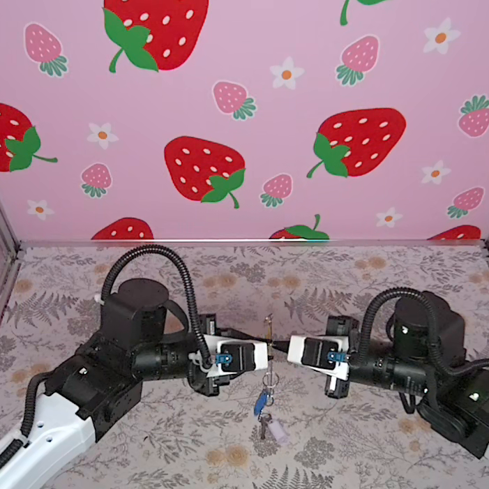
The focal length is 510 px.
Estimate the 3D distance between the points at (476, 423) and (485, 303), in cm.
69.9
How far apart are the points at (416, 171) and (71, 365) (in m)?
0.89
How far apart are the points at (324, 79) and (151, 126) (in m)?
0.35
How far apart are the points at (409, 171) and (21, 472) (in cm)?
98.6
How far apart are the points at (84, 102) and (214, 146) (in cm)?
27.3
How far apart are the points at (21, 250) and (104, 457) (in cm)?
59.9
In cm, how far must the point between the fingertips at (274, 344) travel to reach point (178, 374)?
14.1
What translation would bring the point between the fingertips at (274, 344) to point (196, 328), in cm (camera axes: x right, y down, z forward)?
-9.6, -3.1, -13.3
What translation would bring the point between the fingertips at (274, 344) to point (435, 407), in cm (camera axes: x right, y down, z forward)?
15.9, 5.3, -13.9
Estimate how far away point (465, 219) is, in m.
1.22
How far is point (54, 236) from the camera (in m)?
1.26
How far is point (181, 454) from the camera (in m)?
0.91
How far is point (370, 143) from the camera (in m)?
1.07
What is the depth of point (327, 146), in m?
1.08
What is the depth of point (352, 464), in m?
0.90
